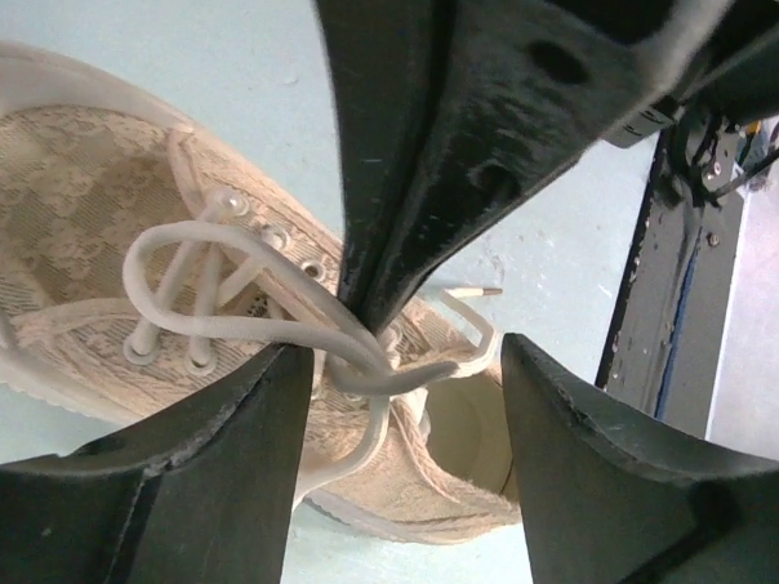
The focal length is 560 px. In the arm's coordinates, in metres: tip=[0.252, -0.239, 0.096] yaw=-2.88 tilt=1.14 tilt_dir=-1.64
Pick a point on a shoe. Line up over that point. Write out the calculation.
Shoe: pixel (40, 175)
Going straight down, the gripper lands at: (270, 350)
Gap right in the picture ≈ -0.084 m
Gap up in the picture ≈ 0.045 m
Picture right, in the arm's axes = (cos(yaw), sin(yaw)) = (cos(-2.88), sin(-2.88)) = (-0.966, -0.259)
Picture up, in the arm's axes = (-sin(yaw), cos(yaw)) = (0.259, -0.966)
Move = gap right × picture right + gap up × picture up = -0.084 × (-0.966, -0.259) + 0.045 × (0.259, -0.966) = (0.093, -0.022) m
Goal = tip + move = (0.252, -0.239) + (0.093, -0.022) = (0.345, -0.261) m
Distance to move = √(0.093² + (-0.022)²) = 0.096 m
Lined up before moving (within 0.02 m)? 0.096 ≥ 0.02, so no
